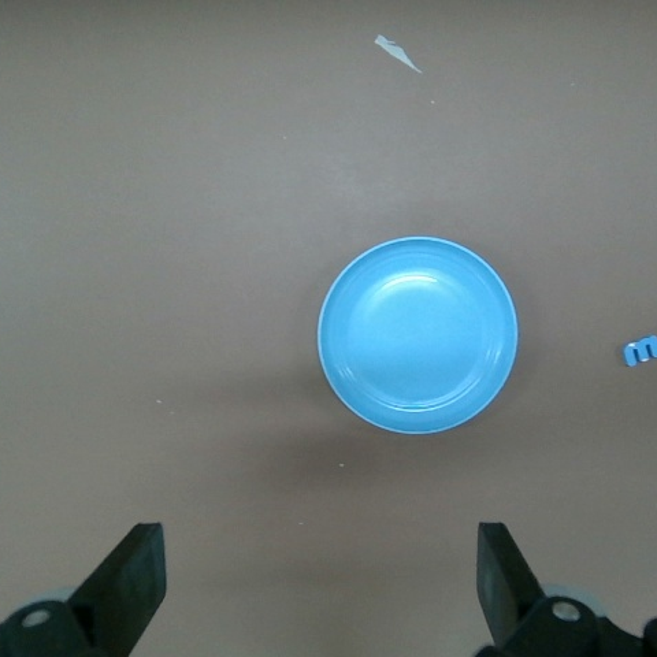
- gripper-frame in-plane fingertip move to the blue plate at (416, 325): right by 2.8 in and up by 1.5 in
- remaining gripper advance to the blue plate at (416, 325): 15.0 in
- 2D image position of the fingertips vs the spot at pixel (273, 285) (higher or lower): lower
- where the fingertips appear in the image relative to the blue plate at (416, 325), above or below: below
